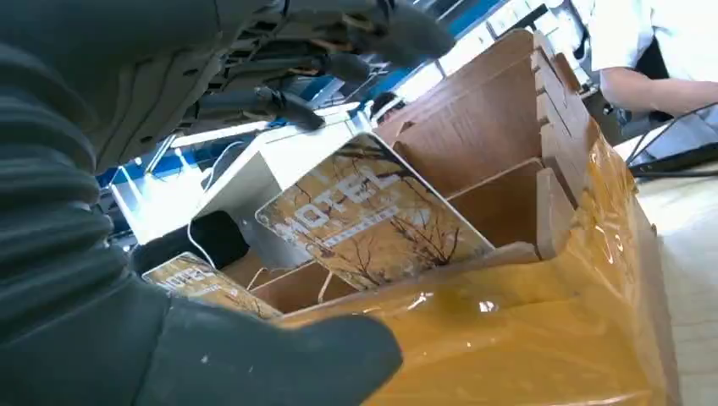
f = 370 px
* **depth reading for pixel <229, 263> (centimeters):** 74.7
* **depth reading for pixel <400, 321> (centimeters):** 11.3
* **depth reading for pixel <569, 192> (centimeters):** 10.2
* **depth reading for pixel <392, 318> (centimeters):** 11.4
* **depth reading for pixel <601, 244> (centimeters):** 9.7
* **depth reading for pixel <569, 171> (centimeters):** 11.0
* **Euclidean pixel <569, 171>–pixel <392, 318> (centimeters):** 7.0
